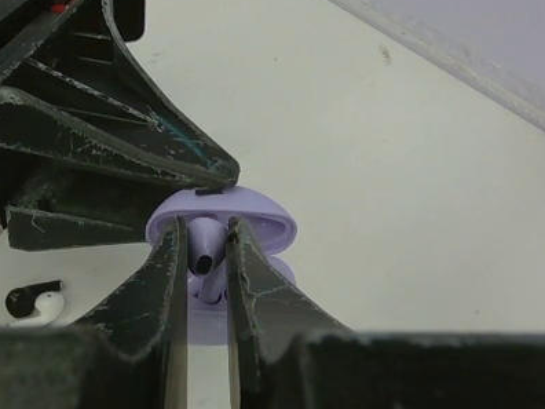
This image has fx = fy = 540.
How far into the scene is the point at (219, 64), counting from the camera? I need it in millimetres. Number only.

480

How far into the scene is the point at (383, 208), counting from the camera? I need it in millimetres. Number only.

411

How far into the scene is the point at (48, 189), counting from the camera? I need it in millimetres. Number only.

182

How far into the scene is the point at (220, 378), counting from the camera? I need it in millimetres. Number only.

296

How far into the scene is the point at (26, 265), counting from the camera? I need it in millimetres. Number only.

306

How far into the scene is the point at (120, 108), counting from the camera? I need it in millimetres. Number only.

174

